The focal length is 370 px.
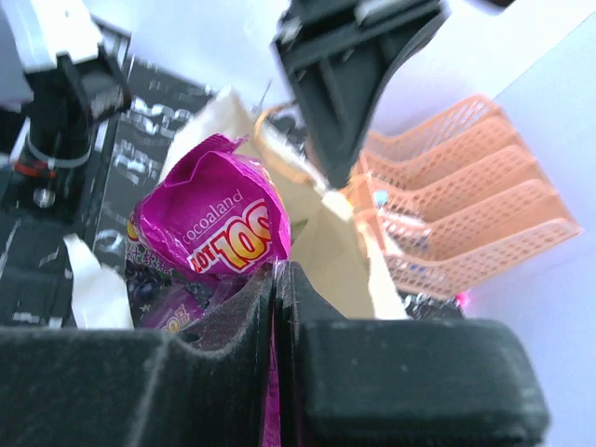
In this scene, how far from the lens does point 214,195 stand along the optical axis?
151 millimetres

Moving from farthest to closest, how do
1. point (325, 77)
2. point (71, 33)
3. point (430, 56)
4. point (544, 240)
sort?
point (430, 56) > point (544, 240) > point (71, 33) > point (325, 77)

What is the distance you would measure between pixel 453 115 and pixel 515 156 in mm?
167

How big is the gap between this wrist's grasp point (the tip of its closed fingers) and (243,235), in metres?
0.020

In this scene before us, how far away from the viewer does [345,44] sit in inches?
8.11

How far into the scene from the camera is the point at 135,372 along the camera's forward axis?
0.032 m

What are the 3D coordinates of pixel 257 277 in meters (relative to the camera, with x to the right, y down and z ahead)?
(-0.014, 0.017, 0.123)

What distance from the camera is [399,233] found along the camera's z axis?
678 mm

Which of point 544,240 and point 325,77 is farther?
point 544,240

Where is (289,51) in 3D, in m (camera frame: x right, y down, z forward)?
(-0.006, -0.101, 0.210)

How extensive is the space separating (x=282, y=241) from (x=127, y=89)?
34.6 centimetres

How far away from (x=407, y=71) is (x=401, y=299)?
1.538 feet

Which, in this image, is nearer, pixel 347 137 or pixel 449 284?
pixel 347 137

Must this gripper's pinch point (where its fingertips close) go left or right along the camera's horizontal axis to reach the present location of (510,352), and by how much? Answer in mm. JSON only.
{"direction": "right", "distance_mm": 27}

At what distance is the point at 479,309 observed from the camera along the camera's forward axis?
2.520 ft

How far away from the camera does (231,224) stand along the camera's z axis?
150 millimetres

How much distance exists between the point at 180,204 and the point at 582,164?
2.570 ft

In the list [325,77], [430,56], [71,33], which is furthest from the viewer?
[430,56]

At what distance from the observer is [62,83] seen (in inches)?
13.53

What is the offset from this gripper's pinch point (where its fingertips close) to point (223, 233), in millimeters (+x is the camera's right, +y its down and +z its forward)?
(-23, -14, 2)

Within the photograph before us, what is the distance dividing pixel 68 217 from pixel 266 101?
0.487 metres

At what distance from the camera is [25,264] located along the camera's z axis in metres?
0.367

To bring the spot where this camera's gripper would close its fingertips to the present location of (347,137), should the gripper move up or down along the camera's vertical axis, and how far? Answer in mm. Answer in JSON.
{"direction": "up", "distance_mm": 73}

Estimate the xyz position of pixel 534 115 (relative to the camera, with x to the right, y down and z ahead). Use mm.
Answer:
(497, -236, 765)

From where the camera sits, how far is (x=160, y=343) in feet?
0.120

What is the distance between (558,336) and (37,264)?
2.606ft
